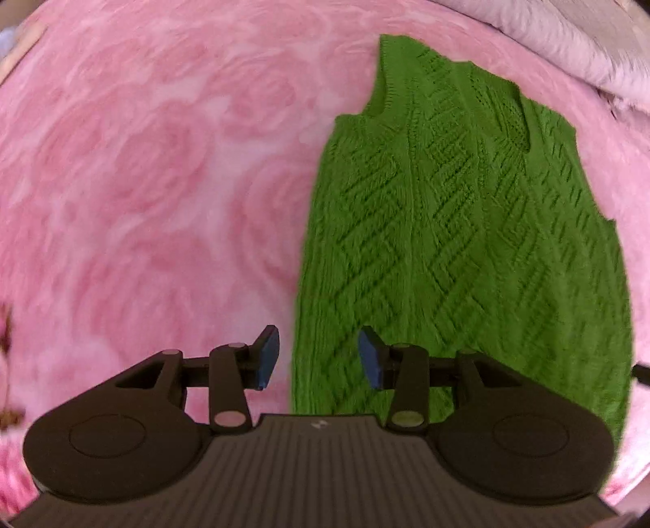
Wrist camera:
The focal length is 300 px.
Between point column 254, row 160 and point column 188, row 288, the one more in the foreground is point column 188, row 288.
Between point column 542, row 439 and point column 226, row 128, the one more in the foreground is point column 542, row 439.
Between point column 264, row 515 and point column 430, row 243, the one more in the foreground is point column 264, row 515.
